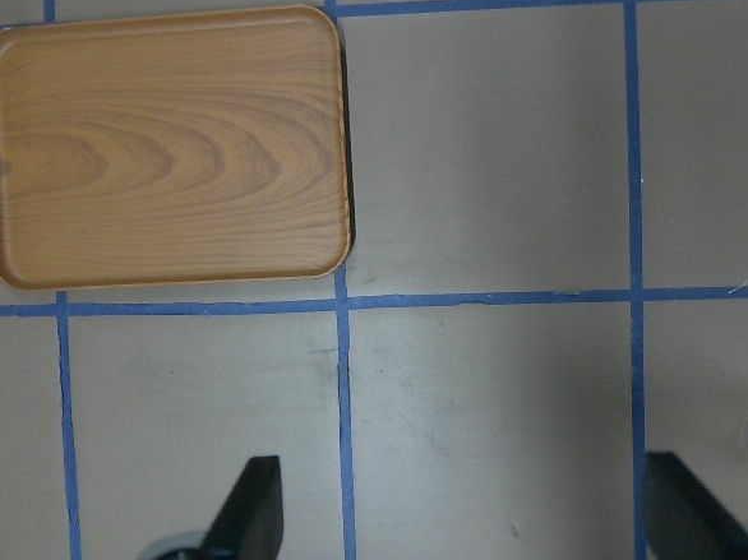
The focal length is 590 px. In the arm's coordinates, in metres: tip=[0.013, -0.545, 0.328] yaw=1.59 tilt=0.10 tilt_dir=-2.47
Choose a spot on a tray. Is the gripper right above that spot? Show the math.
Tray: pixel (174, 144)
Spot straight below the gripper: (452, 315)
Offset right in the image ≈ -0.231 m
Offset up in the image ≈ 0.143 m
Image right, in the arm's axes = (cos(yaw), sin(yaw)) = (cos(1.59), sin(1.59)) = (-0.019, 1.000)
Image up, in the arm's axes = (-sin(yaw), cos(yaw)) = (-1.000, -0.019)
Move = offset right × image right + offset up × image up = -0.231 × (-0.019, 1.000) + 0.143 × (-1.000, -0.019) = (-0.139, -0.234) m
Goal = tip + move = (0.013, -0.545) + (-0.139, -0.234) = (-0.126, -0.779) m
Distance to move = √((-0.139)² + (-0.234)²) = 0.272 m
Lined up (within 0.02 m)? 0.272 ≥ 0.02, so no
